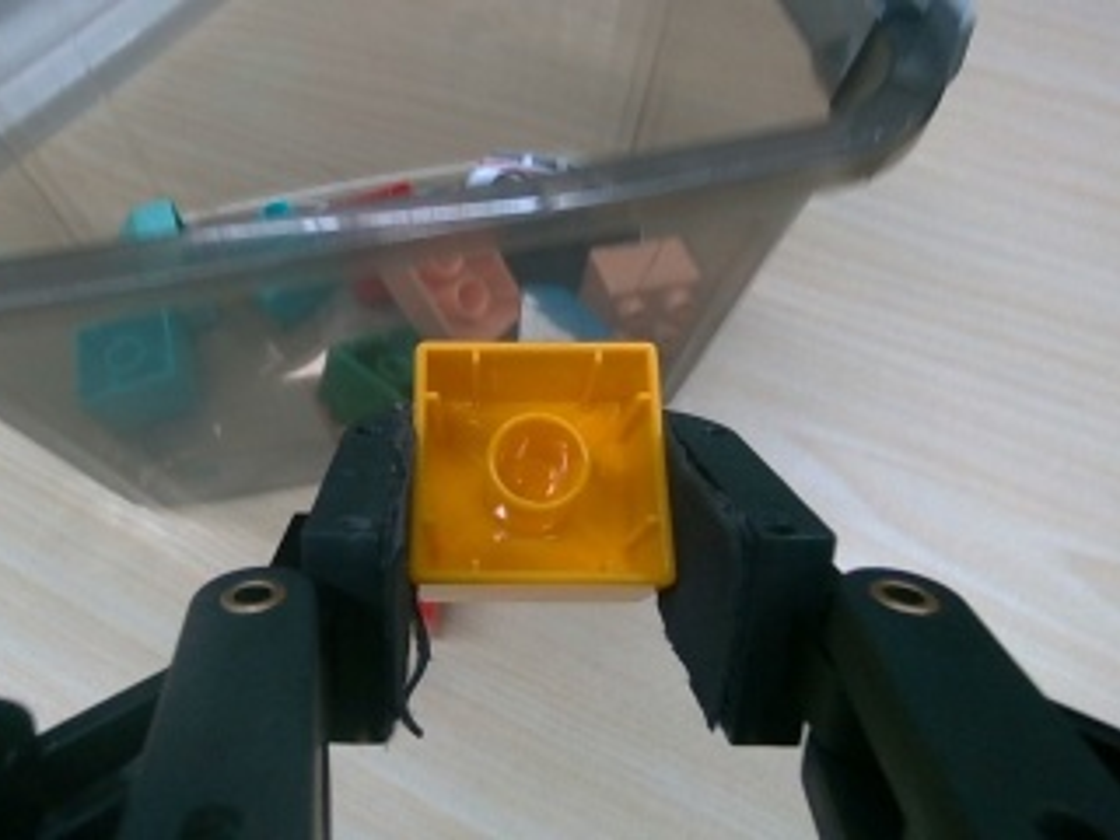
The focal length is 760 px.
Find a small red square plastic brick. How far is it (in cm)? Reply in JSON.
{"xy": [456, 292], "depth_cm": 15.9}
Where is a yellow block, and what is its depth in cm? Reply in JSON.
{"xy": [537, 421], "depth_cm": 9.4}
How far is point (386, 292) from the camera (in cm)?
15.3
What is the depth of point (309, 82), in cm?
34.3
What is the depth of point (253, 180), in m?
0.313
